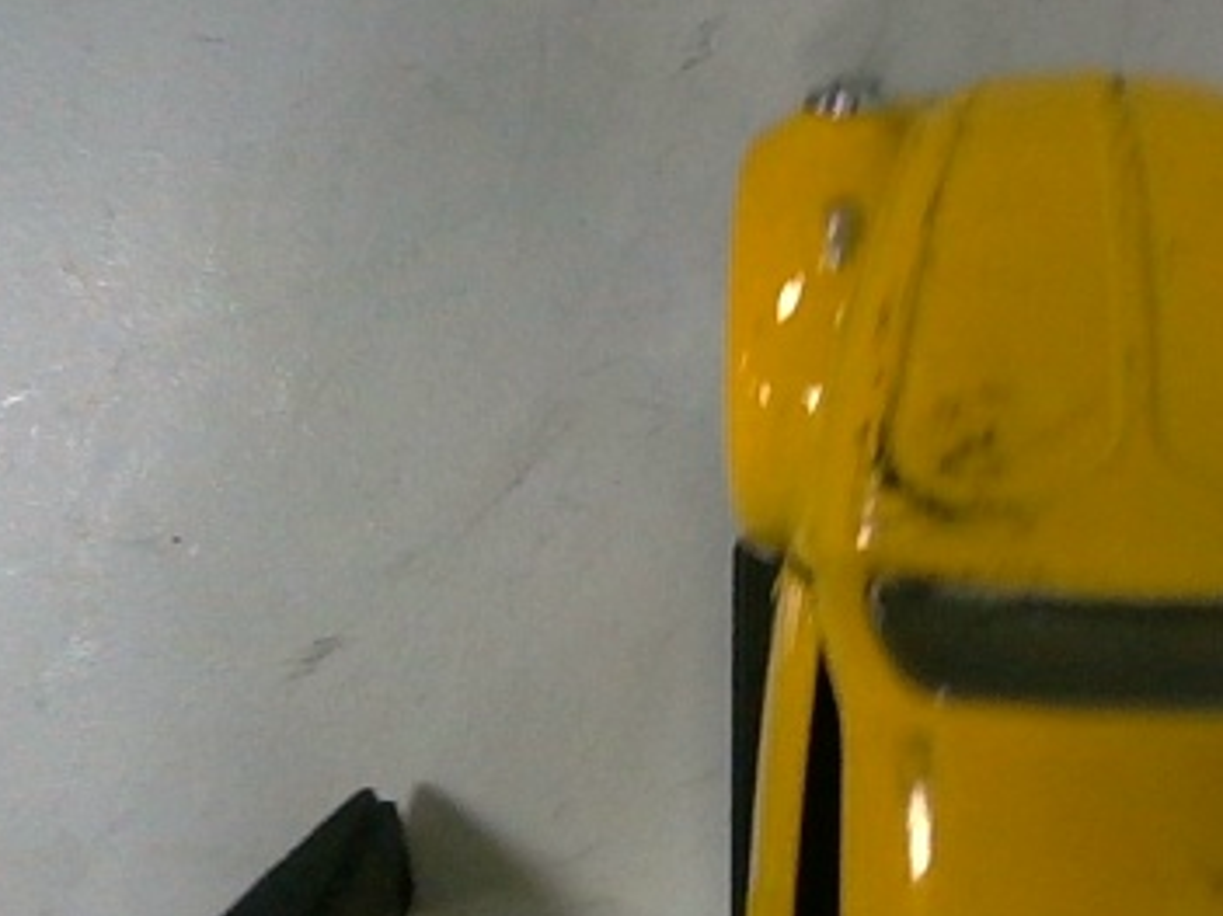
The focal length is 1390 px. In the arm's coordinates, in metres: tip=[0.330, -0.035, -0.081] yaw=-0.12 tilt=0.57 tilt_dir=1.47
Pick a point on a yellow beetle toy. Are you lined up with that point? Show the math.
Yellow beetle toy: pixel (1134, 701)
Spot straight below the gripper: (841, 815)
Error right in the picture ≈ 0.012 m
Error up in the picture ≈ 0.011 m
Picture right, in the arm's axes = (cos(yaw), sin(yaw)) = (cos(-0.12), sin(-0.12)) = (0.993, -0.120)
Picture up, in the arm's axes = (-sin(yaw), cos(yaw)) = (0.120, 0.993)
Move = error right * picture right + error up * picture up = 0.012 * (0.993, -0.120) + 0.011 * (0.120, 0.993) = (0.013, 0.009) m
New position = tip + move = (0.330, -0.035) + (0.013, 0.009) = (0.343, -0.026) m
Distance to move = sqrt(0.013^2 + 0.009^2) = 0.016 m
Lined up (within 0.02 m)? 0.016 < 0.02, so yes
